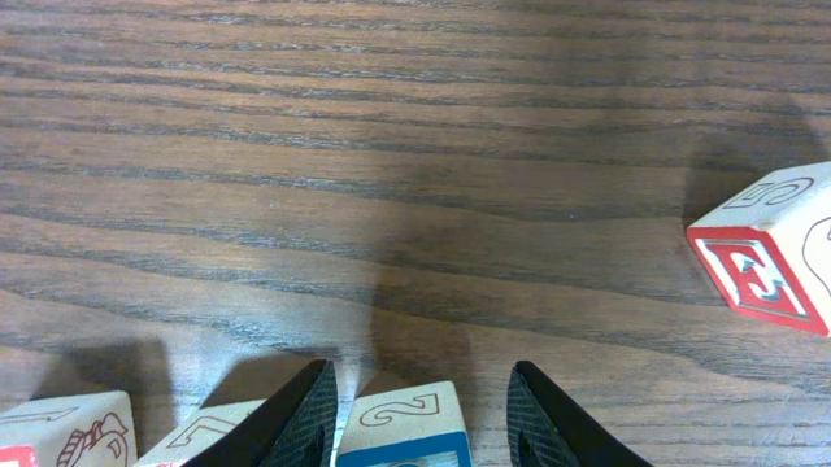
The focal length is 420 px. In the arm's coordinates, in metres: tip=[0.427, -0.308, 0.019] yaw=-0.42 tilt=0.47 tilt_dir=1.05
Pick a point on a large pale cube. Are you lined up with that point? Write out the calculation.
Large pale cube: at (61, 432)
Spot straight below the gripper: (411, 352)
Offset right in the image ≈ -0.083 m
Offset up in the image ≈ -0.013 m
Image right, in the arm's axes = (cos(yaw), sin(yaw)) = (cos(-0.42), sin(-0.42)) = (0.913, -0.408)
Image up, in the arm's axes = (-sin(yaw), cos(yaw)) = (0.408, 0.913)
Move = offset right × image right + offset up × image up = -0.083 × (0.913, -0.408) + (-0.013) × (0.408, 0.913) = (-0.081, 0.022) m
New position = tip + move = (0.427, -0.308) + (-0.081, 0.022) = (0.346, -0.286) m
Length of the move = √((-0.081)² + 0.022²) = 0.084 m
Lined up (within 0.02 m)? 0.084 ≥ 0.02, so no
